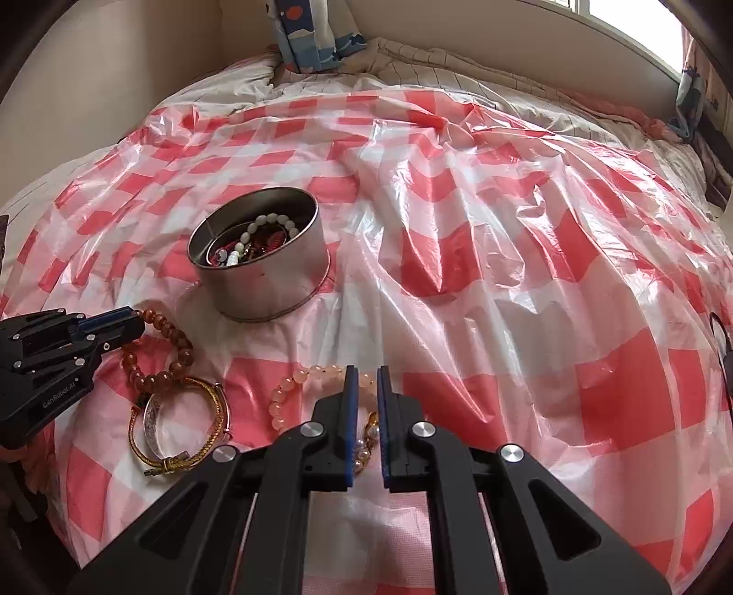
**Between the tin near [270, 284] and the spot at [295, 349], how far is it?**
Approx. 4.1 centimeters

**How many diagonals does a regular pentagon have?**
A regular pentagon has five diagonals.

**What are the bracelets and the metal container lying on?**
A red-and-white checked plastic sheet

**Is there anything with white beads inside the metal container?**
Yes, a string of white beads can be seen inside it.

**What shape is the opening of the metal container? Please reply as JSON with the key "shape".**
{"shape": "round"}

